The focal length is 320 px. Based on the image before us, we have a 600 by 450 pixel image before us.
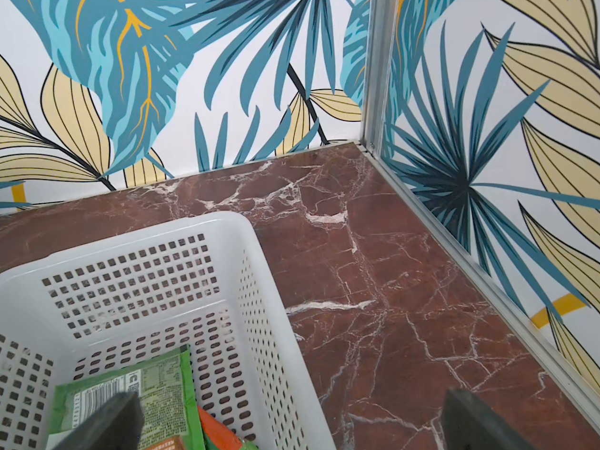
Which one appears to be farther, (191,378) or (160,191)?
(160,191)

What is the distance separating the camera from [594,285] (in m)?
0.337

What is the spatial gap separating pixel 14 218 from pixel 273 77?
0.506 metres

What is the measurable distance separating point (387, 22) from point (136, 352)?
60.4cm

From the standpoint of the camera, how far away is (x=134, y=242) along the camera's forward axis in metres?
0.335

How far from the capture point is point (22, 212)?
1.784 ft

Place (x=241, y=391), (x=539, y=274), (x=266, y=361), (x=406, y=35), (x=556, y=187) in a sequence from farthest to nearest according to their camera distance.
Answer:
(x=406, y=35) > (x=539, y=274) > (x=556, y=187) > (x=241, y=391) > (x=266, y=361)

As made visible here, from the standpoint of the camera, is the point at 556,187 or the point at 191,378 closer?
the point at 191,378

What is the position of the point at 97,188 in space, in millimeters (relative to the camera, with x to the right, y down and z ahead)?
(-388, -65, 600)

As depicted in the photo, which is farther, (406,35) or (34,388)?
(406,35)

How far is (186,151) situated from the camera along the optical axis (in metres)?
0.613

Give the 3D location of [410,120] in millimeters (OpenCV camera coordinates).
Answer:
(196, -174, 578)

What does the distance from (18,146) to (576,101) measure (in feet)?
2.500

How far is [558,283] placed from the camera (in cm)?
37.5

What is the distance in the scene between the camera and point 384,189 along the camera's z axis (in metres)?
0.551

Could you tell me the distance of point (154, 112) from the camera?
0.556 metres

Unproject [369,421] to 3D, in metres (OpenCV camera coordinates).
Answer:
(0.065, 0.171, 0.304)

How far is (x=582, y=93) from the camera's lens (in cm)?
30.4

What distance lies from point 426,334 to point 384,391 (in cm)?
8.1

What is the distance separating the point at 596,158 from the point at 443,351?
224 millimetres

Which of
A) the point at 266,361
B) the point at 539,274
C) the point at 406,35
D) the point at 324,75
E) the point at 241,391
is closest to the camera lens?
the point at 266,361

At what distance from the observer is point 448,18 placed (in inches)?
17.36

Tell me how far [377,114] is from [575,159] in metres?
0.385
